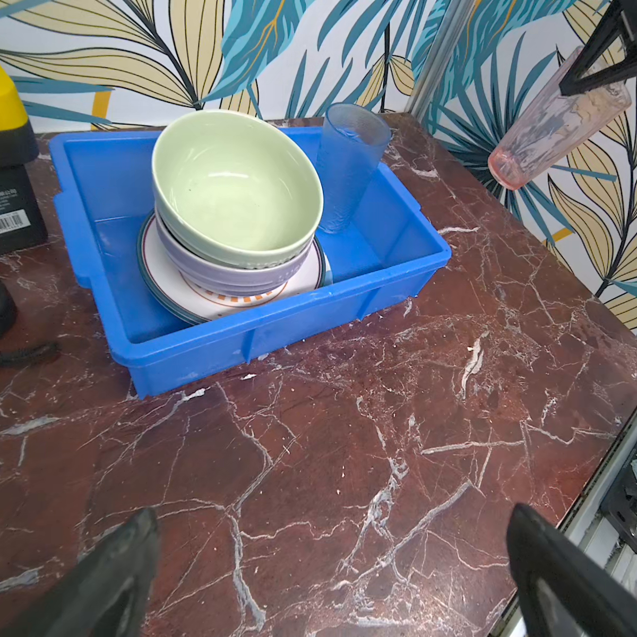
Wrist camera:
[request] Suppose the lavender bowl at pixel column 225, row 280 doesn't move. Would the plastic bin at pixel column 388, row 253 have to travel farther from the camera or closer to the camera to reach it?
[reply] Closer.
[request] Which side is the bluish tumbler on compared to the lavender bowl at pixel column 225, row 280 in the image, right or left?
[reply] Right.
[request] Compared to the plastic bin at pixel column 388, row 253, is the pale green bowl at pixel column 235, row 180 more to the left or to the right in this photo?
[reply] Left.
[request] Tell me whether the lavender bowl at pixel column 225, row 280 needs to go down or up in the image to reach the pale green bowl at pixel column 235, row 180.
[reply] Up.
[request] Is the pale green bowl at pixel column 235, row 180 less broad than 2.9 in? Yes or no?
[reply] No.
